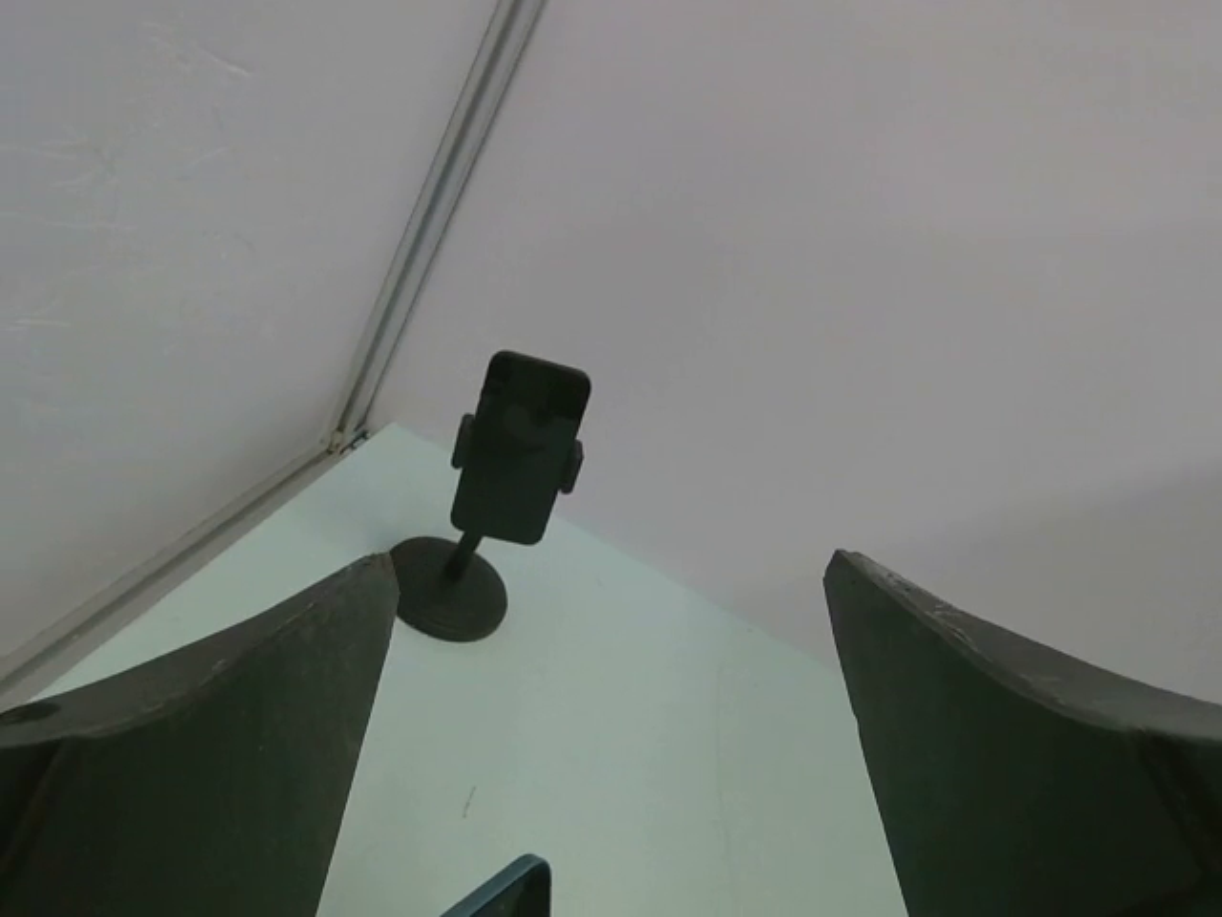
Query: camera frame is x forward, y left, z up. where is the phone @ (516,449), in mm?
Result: (548, 74, 11)
